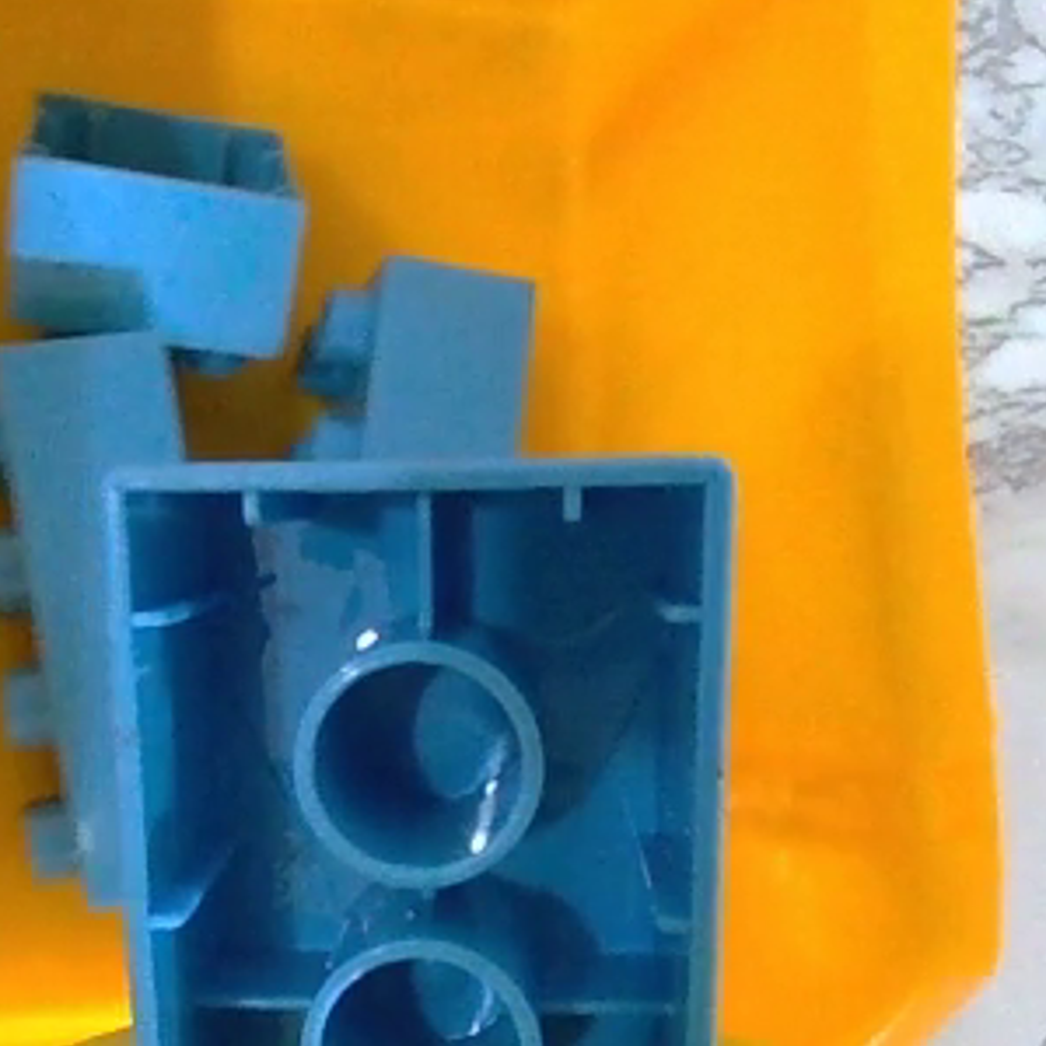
> Work out the camera-relative left/right, up/down and forward/back move that takes the yellow container at (645,85) to the spot where the blue lego at (155,222) is. In millimeters, please. Use signs: + is right and down and forward.
(-60, +27, -26)
> Is the blue lego at (155,222) narrow enough to fit in a gripper that opens to 70 millimetres? Return a boolean.
True
